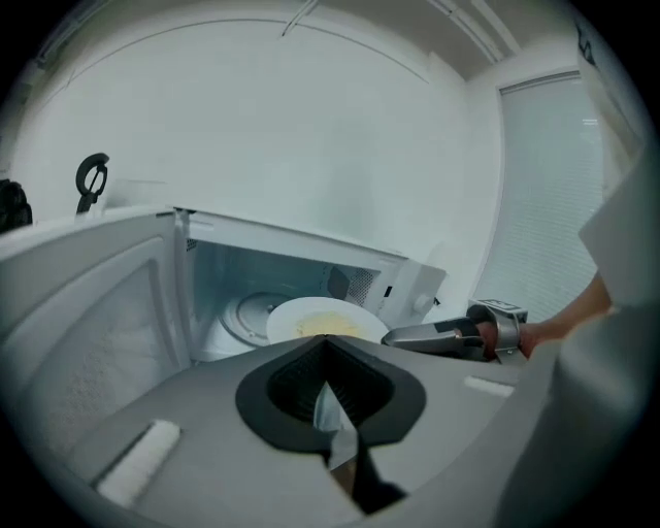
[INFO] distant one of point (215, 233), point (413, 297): Point (413, 297).
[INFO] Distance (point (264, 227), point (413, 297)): 26.2 centimetres.
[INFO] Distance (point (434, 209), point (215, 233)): 99.8 centimetres.
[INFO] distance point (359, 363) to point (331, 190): 64.6 centimetres.
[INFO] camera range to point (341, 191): 62.6 centimetres.
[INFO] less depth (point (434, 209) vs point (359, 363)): Point (359, 363).
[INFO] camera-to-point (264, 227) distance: 17.0 centimetres.
